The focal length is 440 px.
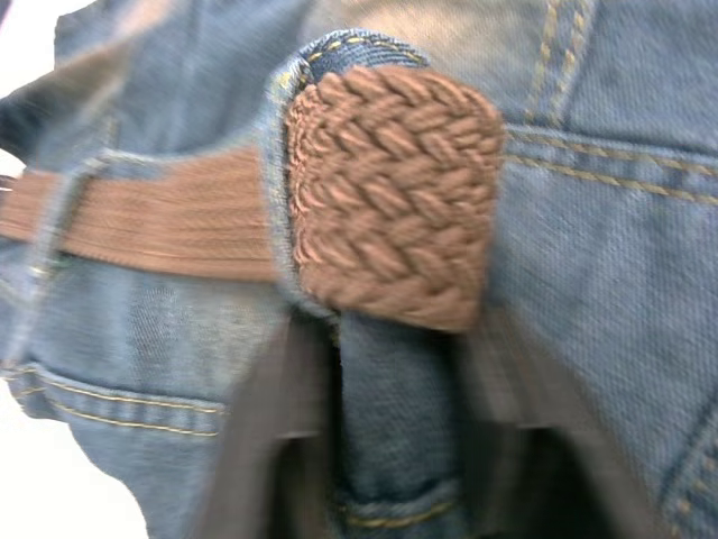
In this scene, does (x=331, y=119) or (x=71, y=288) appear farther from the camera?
(x=71, y=288)

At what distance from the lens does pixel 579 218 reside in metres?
0.087

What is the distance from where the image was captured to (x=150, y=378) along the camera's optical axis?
4.49 inches

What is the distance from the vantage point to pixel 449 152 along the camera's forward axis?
6.7cm

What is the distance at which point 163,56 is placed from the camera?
184mm

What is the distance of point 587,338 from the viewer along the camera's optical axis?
7.9cm

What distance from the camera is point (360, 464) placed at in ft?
0.229

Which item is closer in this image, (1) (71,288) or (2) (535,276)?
(2) (535,276)

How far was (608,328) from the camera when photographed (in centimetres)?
7.8

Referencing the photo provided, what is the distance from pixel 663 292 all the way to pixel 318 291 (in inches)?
2.48

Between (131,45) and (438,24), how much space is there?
166 mm

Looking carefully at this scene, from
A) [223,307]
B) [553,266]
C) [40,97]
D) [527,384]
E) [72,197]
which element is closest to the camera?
[527,384]

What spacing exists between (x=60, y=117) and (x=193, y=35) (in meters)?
0.111

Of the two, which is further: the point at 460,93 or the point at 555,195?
the point at 555,195

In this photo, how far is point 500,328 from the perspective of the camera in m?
0.072

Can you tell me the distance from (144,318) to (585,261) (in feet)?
0.360

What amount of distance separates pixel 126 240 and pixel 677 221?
136mm

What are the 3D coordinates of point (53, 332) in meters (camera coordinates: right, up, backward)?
(-0.093, -0.021, -0.133)

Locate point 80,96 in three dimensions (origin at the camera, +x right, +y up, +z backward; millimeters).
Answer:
(-145, 88, -227)

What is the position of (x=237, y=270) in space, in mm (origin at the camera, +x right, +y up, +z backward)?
(-28, -1, -104)

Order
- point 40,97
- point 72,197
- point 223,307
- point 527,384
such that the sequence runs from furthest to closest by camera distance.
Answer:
1. point 40,97
2. point 72,197
3. point 223,307
4. point 527,384

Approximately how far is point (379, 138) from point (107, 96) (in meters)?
0.199

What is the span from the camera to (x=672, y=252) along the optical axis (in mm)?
80
